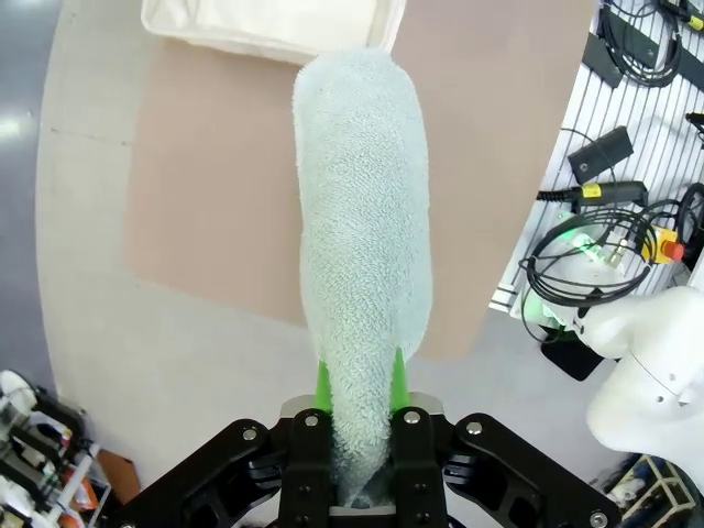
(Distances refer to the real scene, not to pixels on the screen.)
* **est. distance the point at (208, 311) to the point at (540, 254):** 137 centimeters.
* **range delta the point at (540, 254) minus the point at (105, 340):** -104 centimeters.
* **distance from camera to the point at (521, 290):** 74 centimeters.
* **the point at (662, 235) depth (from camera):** 64 centimeters.
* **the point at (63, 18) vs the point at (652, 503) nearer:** The point at (63, 18).
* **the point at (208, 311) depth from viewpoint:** 163 centimeters.
